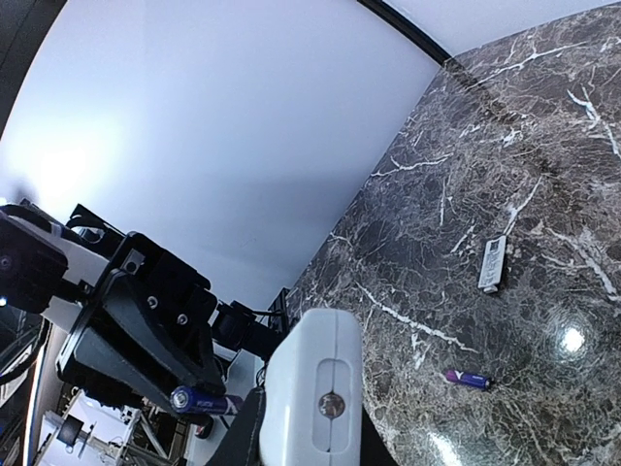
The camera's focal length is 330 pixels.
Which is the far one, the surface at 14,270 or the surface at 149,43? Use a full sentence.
Between the surface at 14,270 and the surface at 149,43, the object deeper in the scene is the surface at 149,43.

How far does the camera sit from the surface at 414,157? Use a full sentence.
The camera depth at the surface at 414,157 is 565 mm.

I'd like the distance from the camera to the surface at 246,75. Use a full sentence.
The surface at 246,75 appears at a camera distance of 693 mm.

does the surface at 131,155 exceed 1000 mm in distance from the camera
no

